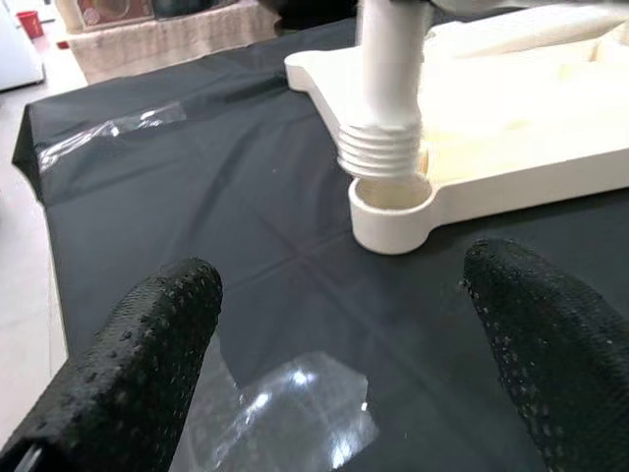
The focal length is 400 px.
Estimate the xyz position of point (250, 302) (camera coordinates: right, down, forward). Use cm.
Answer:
(-4.5, 4.2, 24.9)

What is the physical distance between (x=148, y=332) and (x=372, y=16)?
178mm

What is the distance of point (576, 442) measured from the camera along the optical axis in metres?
0.065

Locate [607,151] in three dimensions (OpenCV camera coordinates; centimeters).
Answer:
(19.1, -5.6, 26.9)

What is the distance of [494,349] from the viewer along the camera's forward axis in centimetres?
9.0

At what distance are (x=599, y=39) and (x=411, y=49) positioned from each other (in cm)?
38.9

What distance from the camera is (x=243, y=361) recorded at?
21.7 cm

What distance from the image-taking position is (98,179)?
15.41 inches

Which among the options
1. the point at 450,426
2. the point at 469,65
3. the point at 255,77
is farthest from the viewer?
the point at 255,77

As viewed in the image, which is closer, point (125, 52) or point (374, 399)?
point (374, 399)

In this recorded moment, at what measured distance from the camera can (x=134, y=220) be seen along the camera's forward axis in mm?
330

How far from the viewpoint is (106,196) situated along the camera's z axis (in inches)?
14.39

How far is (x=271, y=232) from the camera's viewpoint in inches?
11.79

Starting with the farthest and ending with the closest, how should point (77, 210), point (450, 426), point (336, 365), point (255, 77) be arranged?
1. point (255, 77)
2. point (77, 210)
3. point (336, 365)
4. point (450, 426)

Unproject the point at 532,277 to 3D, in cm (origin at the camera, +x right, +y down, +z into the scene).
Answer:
(4.1, 0.8, 7.8)

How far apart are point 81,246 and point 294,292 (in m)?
0.185

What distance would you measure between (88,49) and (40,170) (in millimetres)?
807

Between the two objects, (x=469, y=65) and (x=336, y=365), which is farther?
(x=469, y=65)

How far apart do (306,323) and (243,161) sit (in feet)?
0.676

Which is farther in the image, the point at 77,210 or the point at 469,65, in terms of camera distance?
the point at 469,65

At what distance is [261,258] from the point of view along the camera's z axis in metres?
0.279

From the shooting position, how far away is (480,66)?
418 millimetres

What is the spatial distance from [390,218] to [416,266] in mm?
35
